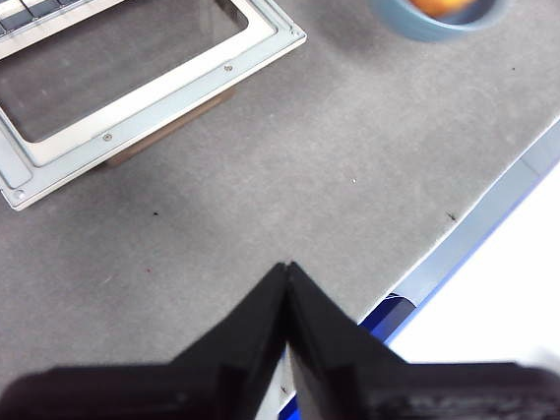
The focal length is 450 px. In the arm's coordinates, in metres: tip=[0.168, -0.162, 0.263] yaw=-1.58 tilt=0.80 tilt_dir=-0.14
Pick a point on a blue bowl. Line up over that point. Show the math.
Blue bowl: pixel (398, 13)
Going straight down, the gripper lands at: (247, 360)
Offset right in the picture ≈ 0.117 m
Offset up in the picture ≈ 0.272 m
Picture right, in the arm's axes = (cos(yaw), sin(yaw)) = (cos(-1.58), sin(-1.58)) = (-0.009, -1.000)
Picture up, in the arm's axes = (-sin(yaw), cos(yaw)) = (1.000, -0.009)
Move = offset right * picture right + offset up * picture up = 0.117 * (-0.009, -1.000) + 0.272 * (1.000, -0.009) = (0.271, -0.119) m
Goal = tip + move = (0.168, -0.162) + (0.271, -0.119) = (0.439, -0.281) m
Distance to move = sqrt(0.271^2 + (-0.119)^2) = 0.296 m
Lined up already (within 0.02 m)? 0.296 >= 0.02, so no
